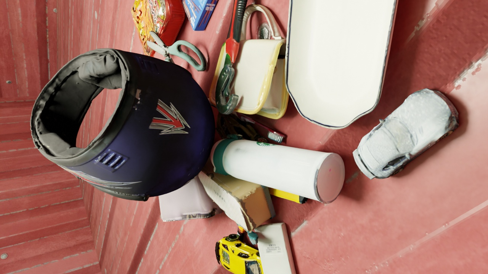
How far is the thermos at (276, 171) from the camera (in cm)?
53.0
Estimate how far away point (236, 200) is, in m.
0.606
